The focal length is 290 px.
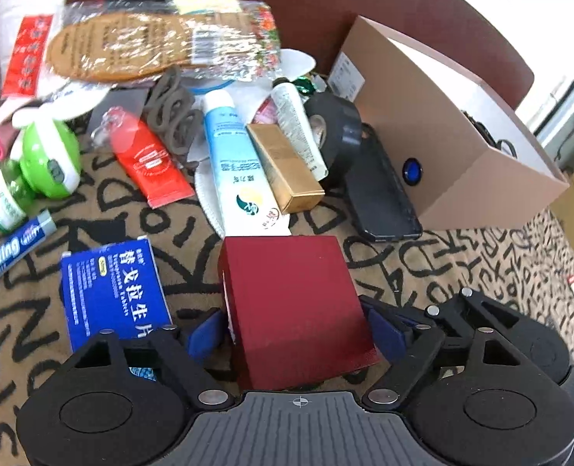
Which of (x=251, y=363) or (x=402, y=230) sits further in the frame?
(x=402, y=230)

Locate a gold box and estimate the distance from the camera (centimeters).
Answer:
(286, 167), 21.3 centimeters

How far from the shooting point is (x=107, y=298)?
0.410 ft

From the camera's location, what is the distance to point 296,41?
329 millimetres

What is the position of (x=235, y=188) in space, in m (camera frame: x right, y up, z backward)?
(-0.036, 0.031, -0.197)

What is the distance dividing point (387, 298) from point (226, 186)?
14.2 cm

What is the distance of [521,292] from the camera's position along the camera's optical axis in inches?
10.70

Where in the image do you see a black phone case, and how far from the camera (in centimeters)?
[379, 190], 24.5 centimeters

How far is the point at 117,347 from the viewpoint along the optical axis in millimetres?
76

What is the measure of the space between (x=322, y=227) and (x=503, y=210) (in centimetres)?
24.0

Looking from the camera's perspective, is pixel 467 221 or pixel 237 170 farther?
pixel 467 221

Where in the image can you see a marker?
(12,247)

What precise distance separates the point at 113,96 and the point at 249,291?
207 millimetres

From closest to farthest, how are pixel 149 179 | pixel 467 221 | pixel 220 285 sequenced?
pixel 220 285
pixel 149 179
pixel 467 221

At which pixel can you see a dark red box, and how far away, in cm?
(294, 302), 12.5 cm

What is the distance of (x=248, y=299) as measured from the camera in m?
0.12

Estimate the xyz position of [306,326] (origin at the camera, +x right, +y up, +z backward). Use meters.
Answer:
(0.008, -0.040, -0.120)

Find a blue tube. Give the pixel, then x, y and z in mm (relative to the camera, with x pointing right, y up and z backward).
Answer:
(232,159), at (-40, 53, -203)

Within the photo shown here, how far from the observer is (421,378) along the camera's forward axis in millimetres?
65

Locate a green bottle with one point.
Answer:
(0, 197)

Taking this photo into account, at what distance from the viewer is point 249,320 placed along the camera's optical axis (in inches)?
4.56

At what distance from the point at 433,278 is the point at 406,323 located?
0.15 metres

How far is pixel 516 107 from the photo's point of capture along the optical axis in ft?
1.58
